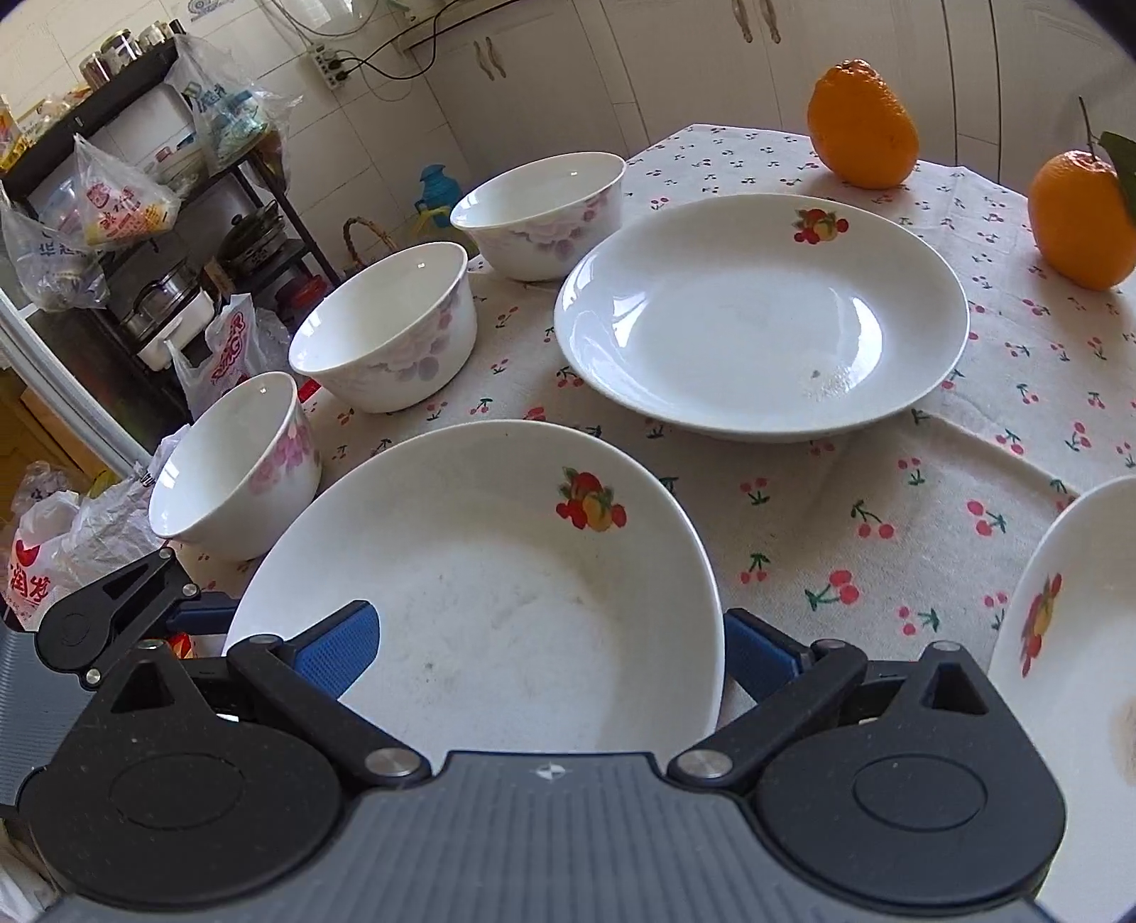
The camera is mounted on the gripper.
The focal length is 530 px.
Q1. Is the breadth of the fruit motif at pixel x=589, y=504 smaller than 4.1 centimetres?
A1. yep

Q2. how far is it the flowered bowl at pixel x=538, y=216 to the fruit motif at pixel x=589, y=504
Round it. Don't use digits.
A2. sixteen centimetres

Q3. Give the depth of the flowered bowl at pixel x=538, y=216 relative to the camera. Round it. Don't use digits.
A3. twenty-five centimetres

